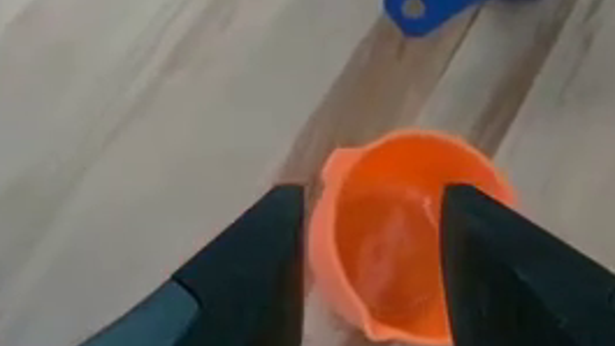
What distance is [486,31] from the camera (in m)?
0.40

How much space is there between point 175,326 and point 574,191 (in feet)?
1.17

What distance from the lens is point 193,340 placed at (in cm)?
6.5

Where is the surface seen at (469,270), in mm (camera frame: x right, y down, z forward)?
(20, 12, 93)

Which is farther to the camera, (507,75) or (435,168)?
(507,75)

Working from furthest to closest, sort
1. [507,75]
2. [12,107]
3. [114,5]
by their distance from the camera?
1. [507,75]
2. [114,5]
3. [12,107]

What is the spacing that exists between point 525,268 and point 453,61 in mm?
322

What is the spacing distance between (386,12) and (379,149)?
0.10m

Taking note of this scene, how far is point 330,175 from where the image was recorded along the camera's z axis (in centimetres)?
31.6

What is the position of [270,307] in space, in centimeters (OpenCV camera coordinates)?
(-0.3, 1.2, 7.3)

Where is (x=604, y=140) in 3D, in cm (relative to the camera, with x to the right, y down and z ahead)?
(16.0, -1.8, 40.4)

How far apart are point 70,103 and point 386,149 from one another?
141mm

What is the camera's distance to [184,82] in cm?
35.0

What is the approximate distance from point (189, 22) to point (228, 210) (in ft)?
0.30

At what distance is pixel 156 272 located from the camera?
329 mm

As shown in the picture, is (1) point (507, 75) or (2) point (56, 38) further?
(1) point (507, 75)

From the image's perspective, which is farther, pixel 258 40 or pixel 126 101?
pixel 258 40

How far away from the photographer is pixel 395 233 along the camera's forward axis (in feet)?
1.15

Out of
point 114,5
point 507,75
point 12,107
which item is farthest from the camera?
point 507,75

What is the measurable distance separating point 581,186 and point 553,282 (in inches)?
13.33

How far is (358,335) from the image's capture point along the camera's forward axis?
0.35m

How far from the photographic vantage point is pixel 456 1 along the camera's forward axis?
35.4 centimetres

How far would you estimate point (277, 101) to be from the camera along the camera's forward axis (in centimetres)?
35.9
